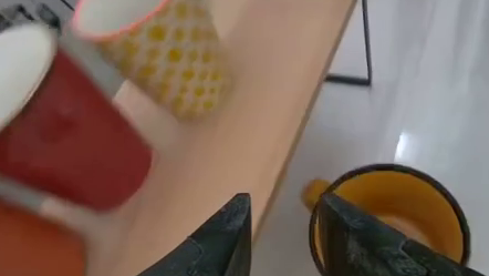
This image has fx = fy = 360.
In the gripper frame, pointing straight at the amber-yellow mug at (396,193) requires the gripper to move down.
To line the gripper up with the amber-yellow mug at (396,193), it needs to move 10.8 cm right.
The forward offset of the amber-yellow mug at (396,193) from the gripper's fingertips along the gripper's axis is 17.4 cm.
